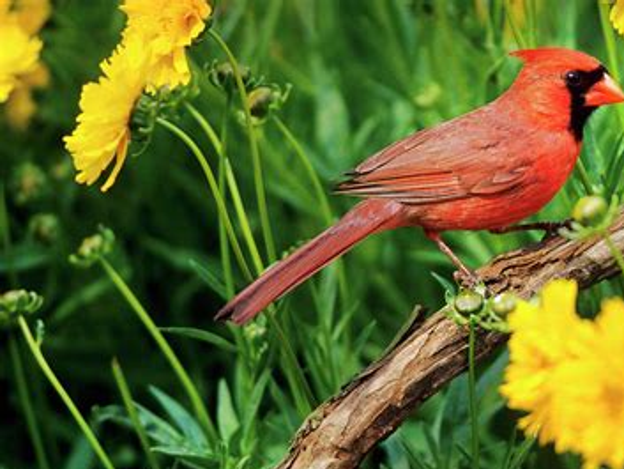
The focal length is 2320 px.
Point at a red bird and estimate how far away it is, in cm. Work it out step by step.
Position in the image: (460, 169)
Edge pixels: (216, 317), (612, 80)
Size in pixels = √((612 - 216)² + (317 - 80)²) = 462 px
Physical size ≈ 21.7 cm
Depth = focal length · physical size / size in pixels = 2320 · 21.7 / 462 = 109.0 cm
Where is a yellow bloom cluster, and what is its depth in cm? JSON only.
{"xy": [587, 379], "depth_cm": 89.1}
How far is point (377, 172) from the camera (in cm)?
110.2
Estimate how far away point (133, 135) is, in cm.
111.1
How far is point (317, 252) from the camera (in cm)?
109.1
